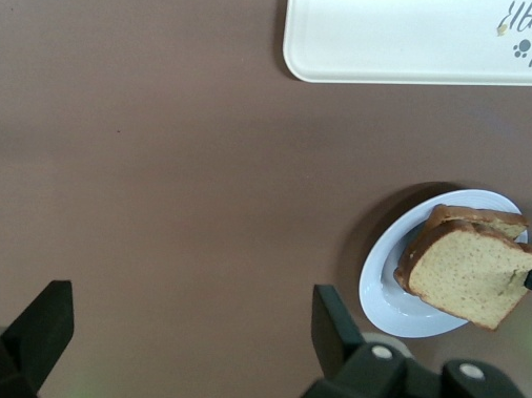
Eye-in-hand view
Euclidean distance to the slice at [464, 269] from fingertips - 16.1 inches.
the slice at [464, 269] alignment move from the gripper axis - 11.1 inches to the right / 3.7 inches down.
